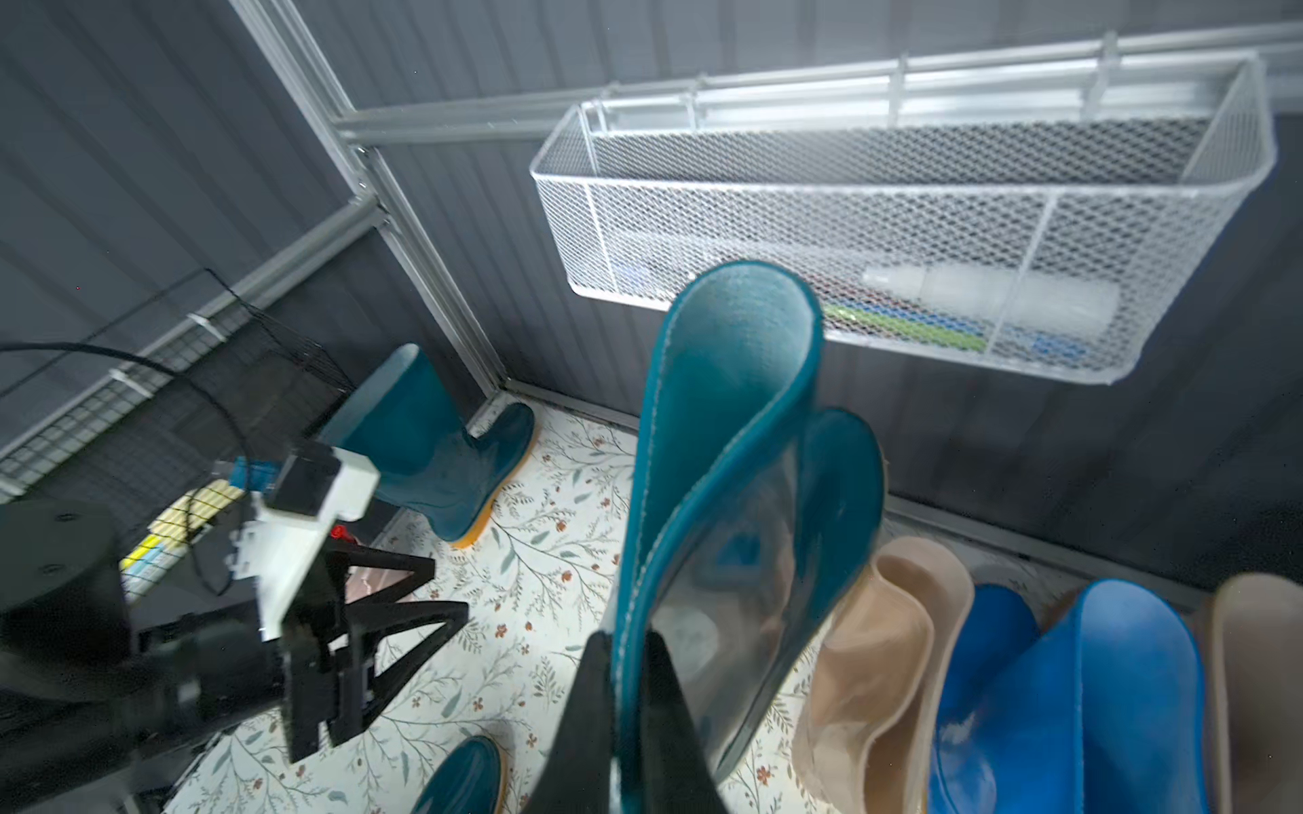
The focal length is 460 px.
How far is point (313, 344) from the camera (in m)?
0.657
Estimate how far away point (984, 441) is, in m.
0.478
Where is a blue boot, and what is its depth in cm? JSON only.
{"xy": [468, 784], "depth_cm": 47.2}
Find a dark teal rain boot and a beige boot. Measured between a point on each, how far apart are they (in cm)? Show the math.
Dark teal rain boot: at (445, 470), depth ≈ 61.2 cm
Beige boot: at (862, 741), depth ≈ 24.6 cm
Offset in the image plane ≈ 38.2 cm
Depth offset = 61.2 − 24.6 = 36.6 cm
Total distance = √(offset in the image plane² + depth offset²) = √(38.2² + 36.6²) = 52.9 cm
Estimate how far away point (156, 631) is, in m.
0.224
